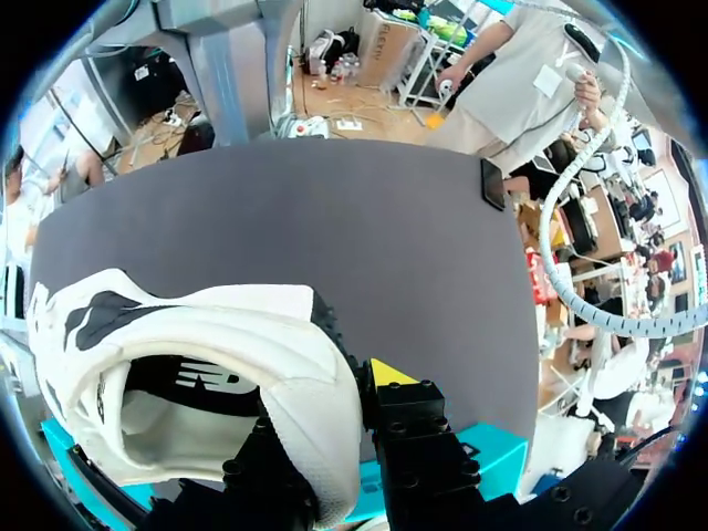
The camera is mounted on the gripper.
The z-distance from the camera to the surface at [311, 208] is 40.2 cm.
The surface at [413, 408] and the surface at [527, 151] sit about 93.8 cm from each other.
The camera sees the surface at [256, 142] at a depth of 41.1 cm.
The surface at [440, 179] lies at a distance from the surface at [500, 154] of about 47.9 cm.
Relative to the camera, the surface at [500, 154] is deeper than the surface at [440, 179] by 20.0 cm.
